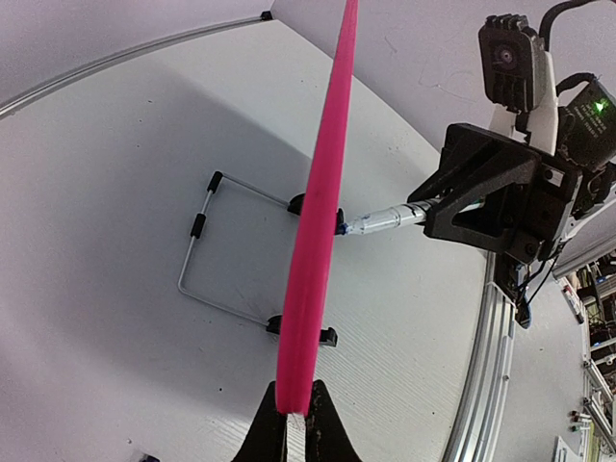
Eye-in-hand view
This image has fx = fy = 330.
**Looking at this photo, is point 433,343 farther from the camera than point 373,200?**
No

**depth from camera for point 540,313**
59.6 centimeters

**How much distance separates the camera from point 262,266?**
35.5 centimeters

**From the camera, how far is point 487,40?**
13.8 centimeters

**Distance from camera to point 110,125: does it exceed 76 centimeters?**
No

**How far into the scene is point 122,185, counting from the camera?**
32.1 centimeters

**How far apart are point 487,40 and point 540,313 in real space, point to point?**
71.2 centimeters

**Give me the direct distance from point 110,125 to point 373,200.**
39.2 centimeters

